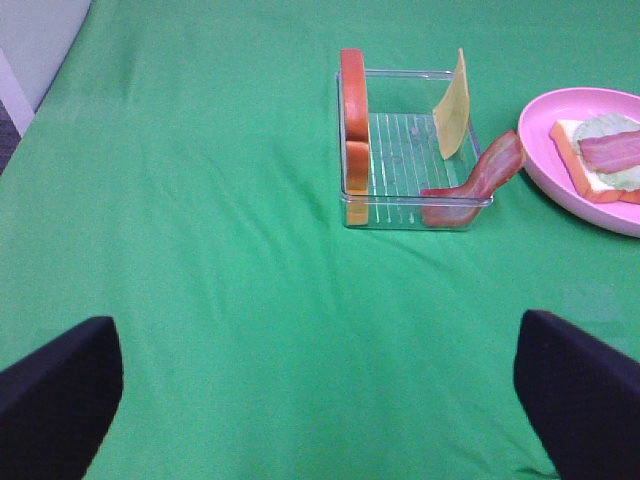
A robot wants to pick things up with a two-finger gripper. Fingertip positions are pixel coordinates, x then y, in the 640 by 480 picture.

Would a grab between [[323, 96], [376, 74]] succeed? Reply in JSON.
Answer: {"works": false, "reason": "off_balance"}

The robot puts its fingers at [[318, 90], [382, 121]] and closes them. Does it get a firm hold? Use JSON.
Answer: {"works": true}

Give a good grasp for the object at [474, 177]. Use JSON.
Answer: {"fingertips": [[431, 179], [439, 230]]}

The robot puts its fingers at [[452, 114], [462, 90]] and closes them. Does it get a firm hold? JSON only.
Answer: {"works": false, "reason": "finger_hits_object"}

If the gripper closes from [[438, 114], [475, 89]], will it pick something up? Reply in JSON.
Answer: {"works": true}

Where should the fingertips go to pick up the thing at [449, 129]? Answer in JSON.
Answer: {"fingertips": [[434, 99], [480, 103]]}

